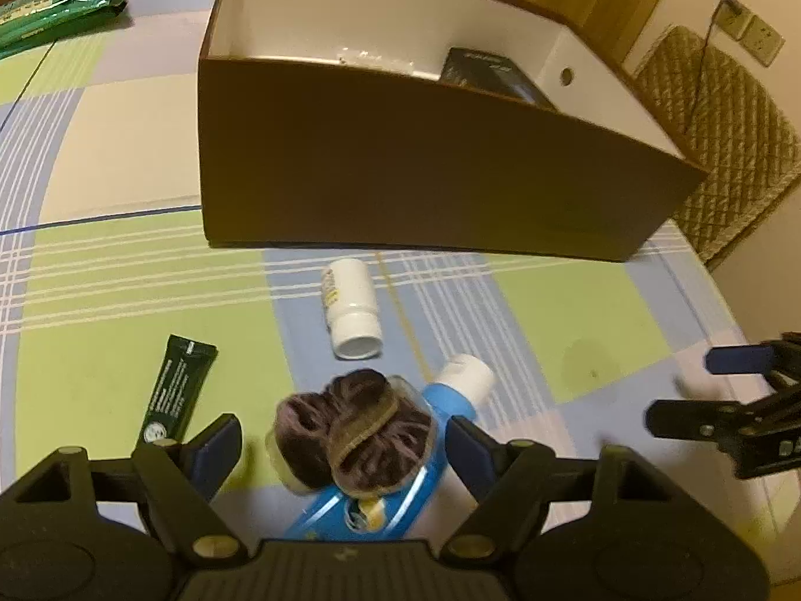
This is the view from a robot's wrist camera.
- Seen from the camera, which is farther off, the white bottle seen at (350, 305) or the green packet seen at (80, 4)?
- The green packet is deeper.
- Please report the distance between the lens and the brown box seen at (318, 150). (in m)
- Looks like 0.196 metres.
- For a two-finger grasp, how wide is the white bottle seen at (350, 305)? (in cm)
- Around 2.7 centimetres across.
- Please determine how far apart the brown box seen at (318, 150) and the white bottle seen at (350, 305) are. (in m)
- That's roughly 0.078 metres.
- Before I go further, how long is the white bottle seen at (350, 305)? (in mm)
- around 53 millimetres
